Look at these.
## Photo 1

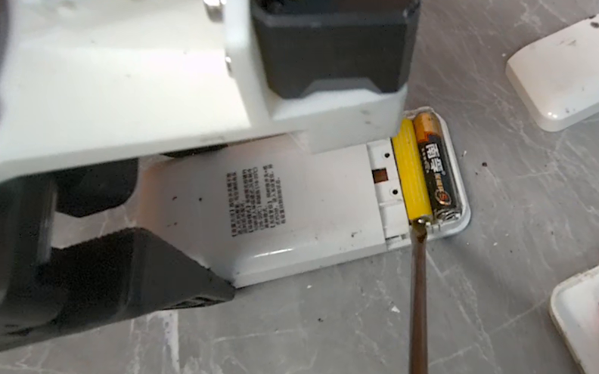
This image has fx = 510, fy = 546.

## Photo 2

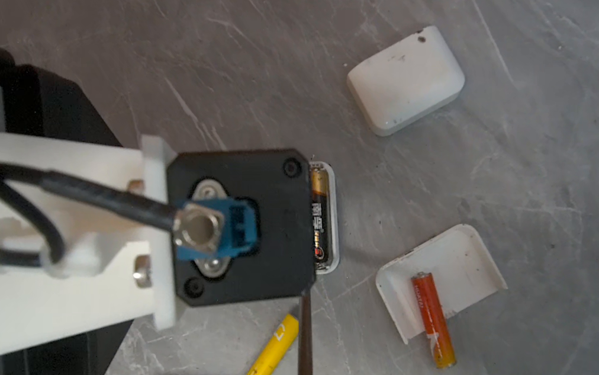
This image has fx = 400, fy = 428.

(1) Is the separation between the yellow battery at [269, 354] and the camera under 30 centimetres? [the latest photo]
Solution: yes
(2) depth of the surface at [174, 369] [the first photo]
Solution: approx. 21.3 centimetres
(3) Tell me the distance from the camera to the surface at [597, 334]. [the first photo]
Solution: approx. 16.4 centimetres
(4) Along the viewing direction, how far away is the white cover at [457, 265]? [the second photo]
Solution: approx. 19.7 centimetres
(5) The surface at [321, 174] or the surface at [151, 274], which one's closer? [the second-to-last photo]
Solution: the surface at [151, 274]
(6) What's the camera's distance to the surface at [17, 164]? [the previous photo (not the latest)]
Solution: approx. 11.3 centimetres
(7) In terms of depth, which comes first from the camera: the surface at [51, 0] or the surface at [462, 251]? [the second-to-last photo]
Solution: the surface at [51, 0]
